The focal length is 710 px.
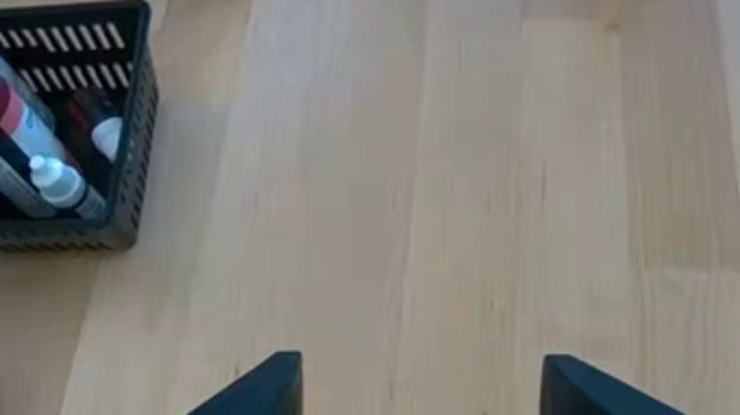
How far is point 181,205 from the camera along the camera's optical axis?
0.33 m

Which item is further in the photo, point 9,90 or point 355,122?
point 355,122

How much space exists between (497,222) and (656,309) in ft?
0.25

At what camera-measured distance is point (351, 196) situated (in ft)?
1.07

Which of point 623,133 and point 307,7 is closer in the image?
point 623,133

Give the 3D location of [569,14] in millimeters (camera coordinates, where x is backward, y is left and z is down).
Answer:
(-363, -100, -96)

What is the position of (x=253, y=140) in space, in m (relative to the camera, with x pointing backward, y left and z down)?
(-0.344, 0.057, -0.032)

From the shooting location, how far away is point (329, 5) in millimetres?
379

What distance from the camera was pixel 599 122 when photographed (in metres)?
0.33

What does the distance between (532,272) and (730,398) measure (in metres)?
0.09

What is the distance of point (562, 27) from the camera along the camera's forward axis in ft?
1.18

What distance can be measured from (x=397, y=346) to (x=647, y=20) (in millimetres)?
206

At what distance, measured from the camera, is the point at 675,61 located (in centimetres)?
34.4

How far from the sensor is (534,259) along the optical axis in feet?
1.00

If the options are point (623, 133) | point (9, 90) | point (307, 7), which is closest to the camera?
point (9, 90)

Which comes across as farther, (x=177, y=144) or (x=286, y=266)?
(x=177, y=144)

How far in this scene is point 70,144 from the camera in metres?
0.34

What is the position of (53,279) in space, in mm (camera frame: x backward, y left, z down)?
(-319, 146, 33)

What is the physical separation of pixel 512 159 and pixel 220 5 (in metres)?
0.18

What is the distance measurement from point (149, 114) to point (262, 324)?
0.384 ft

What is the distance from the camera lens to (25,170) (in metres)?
0.29

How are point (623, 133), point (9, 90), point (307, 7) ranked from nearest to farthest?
point (9, 90) → point (623, 133) → point (307, 7)

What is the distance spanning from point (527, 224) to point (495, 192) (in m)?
0.02
